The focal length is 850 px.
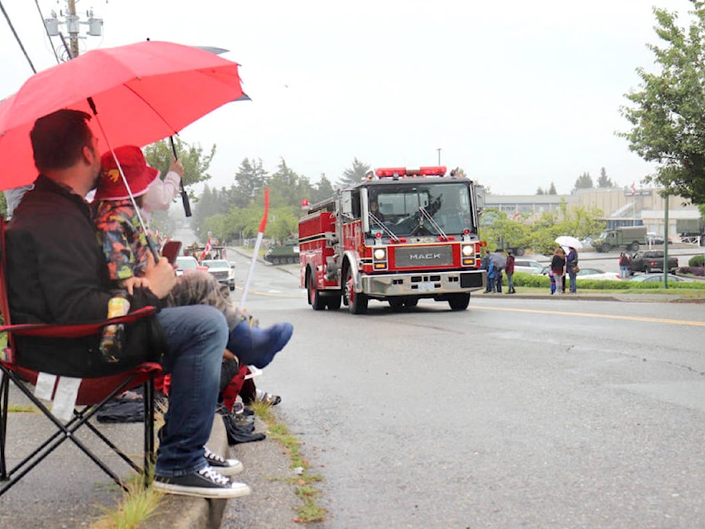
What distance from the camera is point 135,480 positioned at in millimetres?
3709

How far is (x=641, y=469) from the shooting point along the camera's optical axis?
15.1 feet

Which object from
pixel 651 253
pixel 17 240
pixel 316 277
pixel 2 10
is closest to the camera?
pixel 17 240

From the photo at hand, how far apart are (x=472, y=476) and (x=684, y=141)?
20.2 metres

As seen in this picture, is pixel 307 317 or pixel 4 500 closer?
pixel 4 500

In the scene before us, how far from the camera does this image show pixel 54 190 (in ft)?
11.2

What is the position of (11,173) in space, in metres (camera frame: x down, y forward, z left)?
(-0.44, 4.10, 1.65)

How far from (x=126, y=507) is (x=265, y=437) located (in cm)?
229

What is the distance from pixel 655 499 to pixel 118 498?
2.46 m

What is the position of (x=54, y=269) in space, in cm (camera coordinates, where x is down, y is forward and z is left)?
(2, 324, 114)

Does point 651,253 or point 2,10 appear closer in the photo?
point 2,10

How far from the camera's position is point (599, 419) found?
5933 mm

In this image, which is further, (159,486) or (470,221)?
(470,221)

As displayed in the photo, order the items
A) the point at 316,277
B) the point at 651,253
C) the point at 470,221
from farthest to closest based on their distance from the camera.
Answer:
the point at 651,253
the point at 316,277
the point at 470,221

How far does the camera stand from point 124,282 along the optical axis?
339 cm

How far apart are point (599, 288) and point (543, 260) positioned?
38.5m

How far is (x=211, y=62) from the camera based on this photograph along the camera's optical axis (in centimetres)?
371

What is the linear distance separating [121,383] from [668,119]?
867 inches

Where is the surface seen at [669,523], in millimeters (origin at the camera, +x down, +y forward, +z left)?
(1118, 3699, -1369)

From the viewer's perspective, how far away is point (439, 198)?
17466 mm

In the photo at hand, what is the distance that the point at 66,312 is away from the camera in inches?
128

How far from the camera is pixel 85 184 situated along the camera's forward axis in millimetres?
3566

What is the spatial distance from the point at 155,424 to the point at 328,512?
4.49 feet
